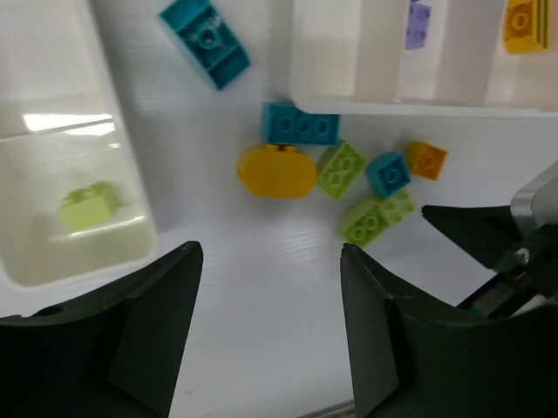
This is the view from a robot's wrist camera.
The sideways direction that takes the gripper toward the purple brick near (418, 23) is right.
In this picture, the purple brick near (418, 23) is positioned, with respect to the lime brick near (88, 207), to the right.
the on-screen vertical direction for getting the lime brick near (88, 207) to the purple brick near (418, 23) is up
